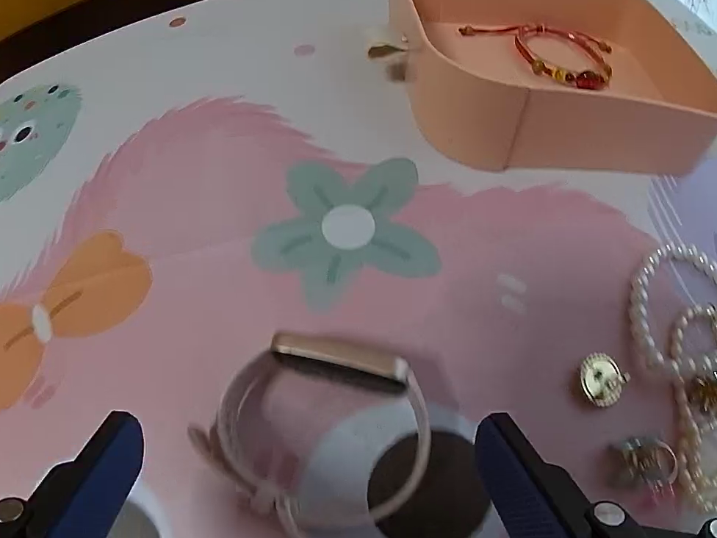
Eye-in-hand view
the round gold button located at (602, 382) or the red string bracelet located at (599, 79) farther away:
the red string bracelet
